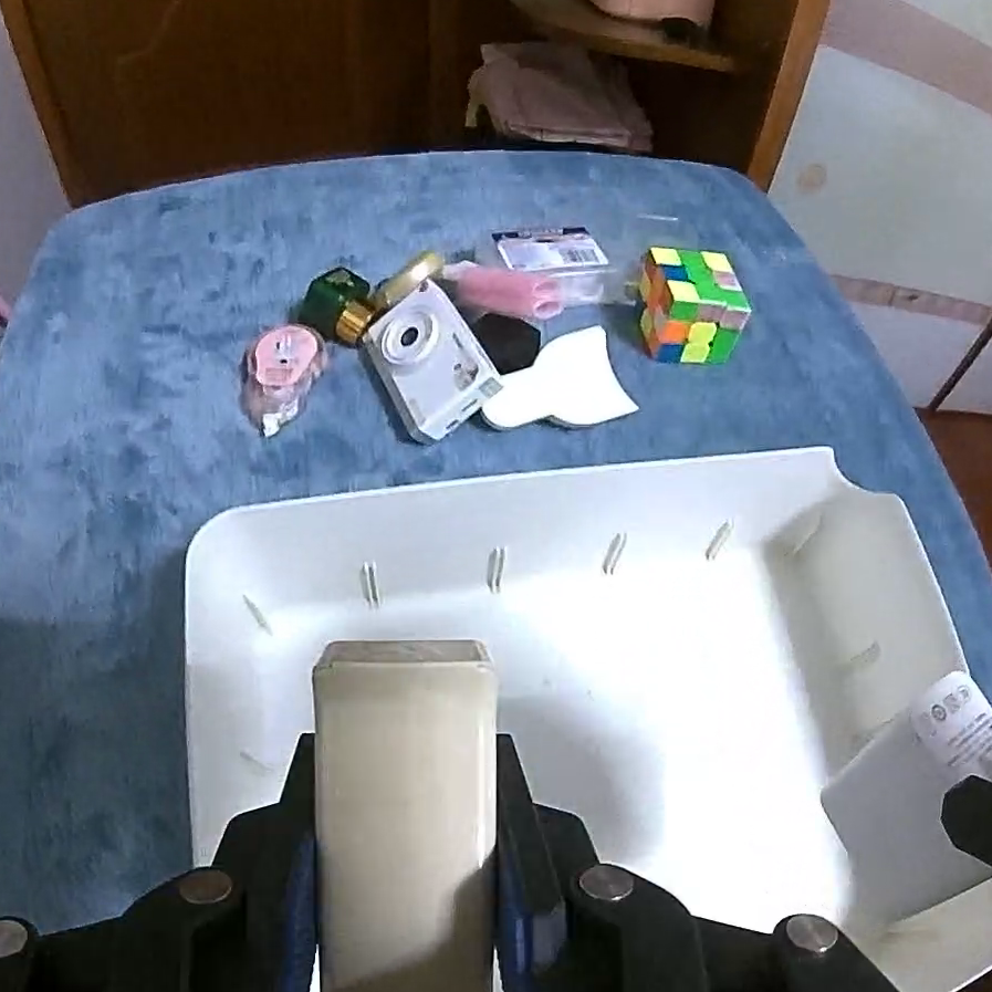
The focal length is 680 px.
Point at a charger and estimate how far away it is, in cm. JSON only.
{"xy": [920, 762], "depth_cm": 12.3}
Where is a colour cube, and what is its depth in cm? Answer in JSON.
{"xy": [690, 303], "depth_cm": 34.7}
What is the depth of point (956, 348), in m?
1.023
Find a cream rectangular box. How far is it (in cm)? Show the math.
Position in the image: (406, 817)
Endpoints: (316, 837), (497, 837)
Span in the image = 497 - 316 = 181 px
Actual span: about 2.6 cm
Distance = focal length * actual span / span in the image = 680 * 2.6 / 181 = 9.8 cm
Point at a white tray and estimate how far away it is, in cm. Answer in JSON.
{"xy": [876, 552], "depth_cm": 26.4}
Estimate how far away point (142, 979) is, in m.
0.062
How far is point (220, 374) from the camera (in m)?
0.391
